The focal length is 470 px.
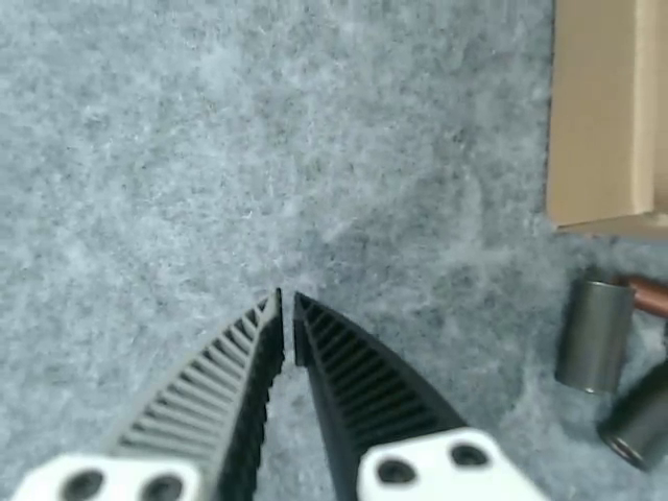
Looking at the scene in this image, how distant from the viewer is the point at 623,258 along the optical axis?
151 millimetres

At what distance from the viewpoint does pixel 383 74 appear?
5.87 inches

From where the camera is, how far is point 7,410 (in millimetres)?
137

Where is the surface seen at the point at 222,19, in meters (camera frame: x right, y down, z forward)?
(-0.034, -0.072, 0.146)

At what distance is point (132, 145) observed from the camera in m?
0.14

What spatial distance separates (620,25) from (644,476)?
13.5cm

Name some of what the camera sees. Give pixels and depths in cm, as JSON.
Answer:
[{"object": "sleeve", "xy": [595, 334], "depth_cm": 14.1}]

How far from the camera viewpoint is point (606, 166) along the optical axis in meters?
0.12

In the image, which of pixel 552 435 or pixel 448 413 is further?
pixel 552 435

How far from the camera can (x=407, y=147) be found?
0.486ft

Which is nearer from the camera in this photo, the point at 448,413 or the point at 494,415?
the point at 448,413

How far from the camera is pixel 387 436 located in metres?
0.08

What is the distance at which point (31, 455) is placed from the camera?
137 millimetres

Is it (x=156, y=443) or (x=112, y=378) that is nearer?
(x=156, y=443)

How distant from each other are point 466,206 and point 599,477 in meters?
0.10

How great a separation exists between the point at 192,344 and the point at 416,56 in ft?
0.37

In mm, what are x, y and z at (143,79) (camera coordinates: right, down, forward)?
(-57, -53, 143)

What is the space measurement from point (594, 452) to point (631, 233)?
2.72 inches
